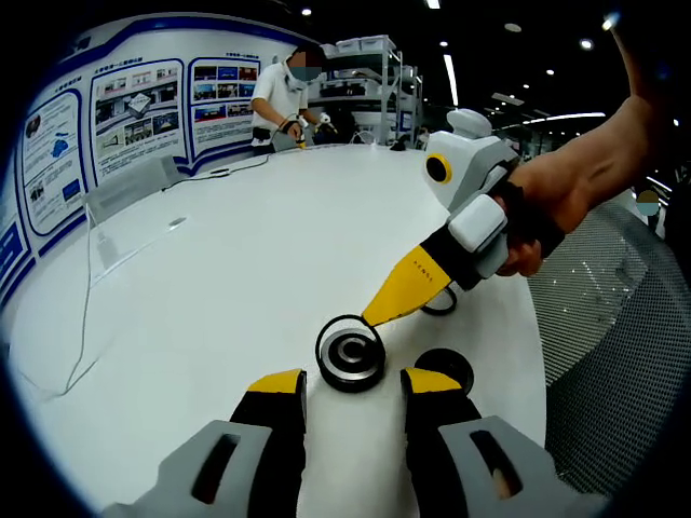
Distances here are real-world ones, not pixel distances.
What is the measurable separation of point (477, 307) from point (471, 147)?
14.5 centimetres

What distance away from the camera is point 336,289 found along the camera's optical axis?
215 mm

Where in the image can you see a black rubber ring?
(348, 322)

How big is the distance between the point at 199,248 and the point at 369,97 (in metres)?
2.29

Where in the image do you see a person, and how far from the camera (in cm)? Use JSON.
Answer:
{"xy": [283, 99], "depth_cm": 115.7}

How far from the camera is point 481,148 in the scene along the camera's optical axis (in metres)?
0.13

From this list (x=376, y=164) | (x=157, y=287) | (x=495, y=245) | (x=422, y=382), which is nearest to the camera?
(x=422, y=382)

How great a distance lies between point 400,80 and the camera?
220.6cm

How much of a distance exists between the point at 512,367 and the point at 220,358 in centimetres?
22.8

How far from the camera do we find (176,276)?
0.729 ft

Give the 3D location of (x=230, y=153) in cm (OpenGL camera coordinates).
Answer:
(-129.6, 119.6, -199.8)

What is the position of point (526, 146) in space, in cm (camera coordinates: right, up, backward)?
(472.2, 321.5, -419.3)

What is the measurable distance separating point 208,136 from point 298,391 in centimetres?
248.2

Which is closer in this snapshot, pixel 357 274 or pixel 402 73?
pixel 357 274

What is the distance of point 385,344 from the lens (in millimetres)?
164

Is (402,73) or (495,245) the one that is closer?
(495,245)

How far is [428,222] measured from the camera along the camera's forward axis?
1.148 feet

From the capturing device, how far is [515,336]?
16.2 centimetres

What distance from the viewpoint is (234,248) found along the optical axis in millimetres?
276
